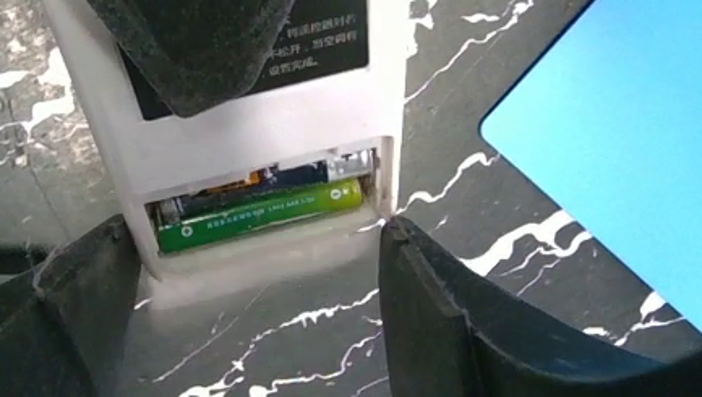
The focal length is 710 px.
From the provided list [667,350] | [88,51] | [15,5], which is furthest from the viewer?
[667,350]

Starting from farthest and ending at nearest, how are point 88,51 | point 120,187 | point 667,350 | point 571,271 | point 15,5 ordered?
point 667,350
point 571,271
point 15,5
point 120,187
point 88,51

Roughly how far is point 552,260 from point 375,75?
0.608 ft

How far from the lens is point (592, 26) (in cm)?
24.3

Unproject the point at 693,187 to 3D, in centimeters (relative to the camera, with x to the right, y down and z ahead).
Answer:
(12.7, -0.5, 27.4)

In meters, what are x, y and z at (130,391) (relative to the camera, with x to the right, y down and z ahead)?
(-0.082, 0.071, 0.260)

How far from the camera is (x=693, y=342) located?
30.6 centimetres

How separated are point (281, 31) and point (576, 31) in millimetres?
169

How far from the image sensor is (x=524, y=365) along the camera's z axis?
0.231ft

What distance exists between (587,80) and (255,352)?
0.15 metres

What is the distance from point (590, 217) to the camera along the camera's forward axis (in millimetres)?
271

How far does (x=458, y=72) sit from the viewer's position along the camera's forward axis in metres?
0.24

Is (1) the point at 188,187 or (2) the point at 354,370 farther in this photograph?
(2) the point at 354,370

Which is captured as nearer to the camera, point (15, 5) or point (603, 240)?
point (15, 5)

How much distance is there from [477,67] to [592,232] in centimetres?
8.1

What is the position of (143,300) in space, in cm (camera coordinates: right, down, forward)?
(-7.4, 3.6, 24.7)

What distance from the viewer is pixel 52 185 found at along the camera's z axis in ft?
0.74

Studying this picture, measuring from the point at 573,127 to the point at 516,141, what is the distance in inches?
0.84

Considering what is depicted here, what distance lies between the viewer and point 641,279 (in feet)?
0.95

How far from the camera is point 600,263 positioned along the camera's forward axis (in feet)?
0.93

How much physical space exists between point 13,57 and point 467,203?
0.16 metres

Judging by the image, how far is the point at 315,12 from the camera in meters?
0.10
